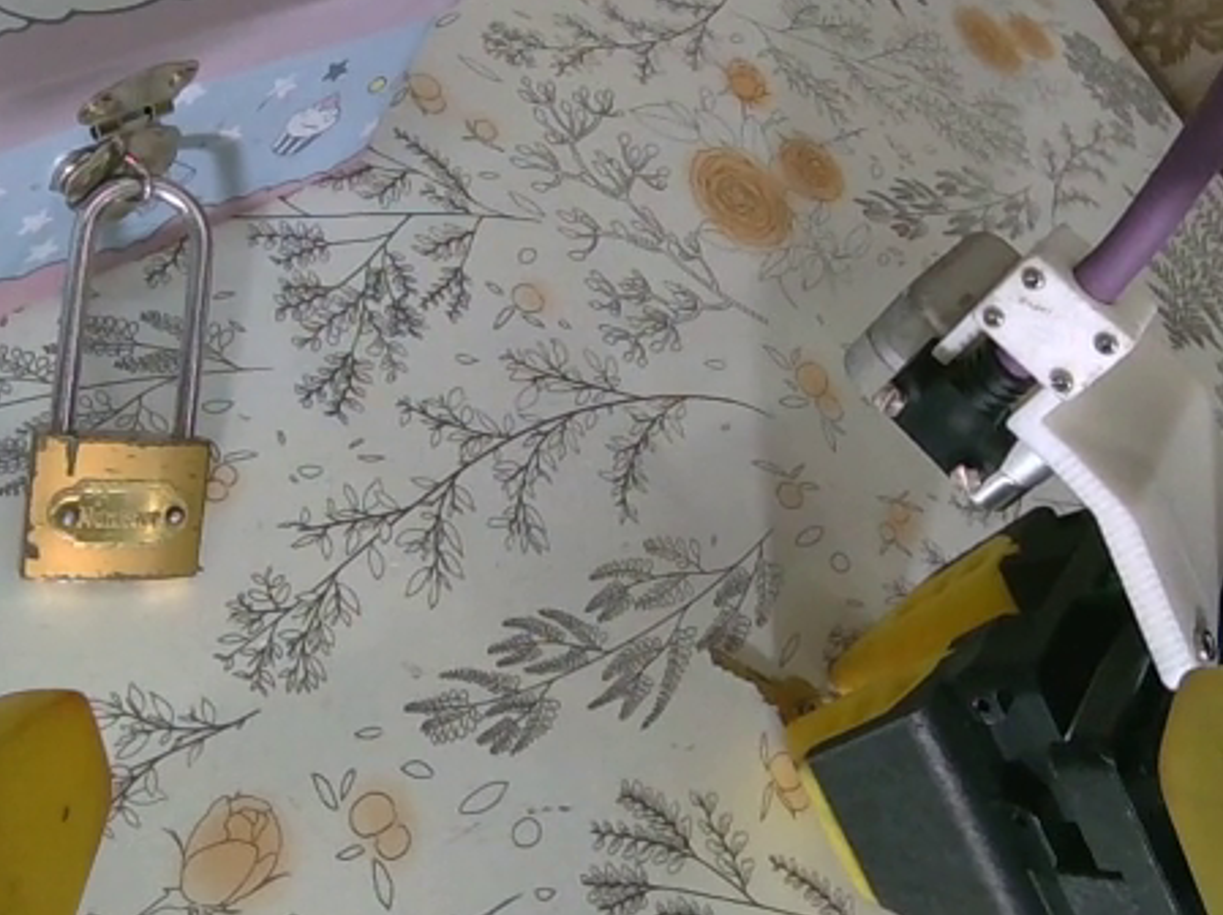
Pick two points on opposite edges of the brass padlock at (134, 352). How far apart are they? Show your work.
Real size ≈ 7.2 cm
Opposite edges: (106, 579), (156, 177)
Size in pixels = √((156 − 106)² + (579 − 177)²) = 405 px
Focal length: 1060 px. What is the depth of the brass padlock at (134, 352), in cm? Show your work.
Depth = focal length × real size / size in pixels = 1060 × 7.2 / 405 = 18.8 cm
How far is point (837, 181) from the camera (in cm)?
37.6
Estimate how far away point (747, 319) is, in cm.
31.8
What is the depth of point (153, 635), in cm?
19.7
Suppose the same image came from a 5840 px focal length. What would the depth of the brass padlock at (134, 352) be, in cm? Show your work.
Depth = focal length × real size / size in pixels = 5840 × 7.2 / 405 = 103.8 cm
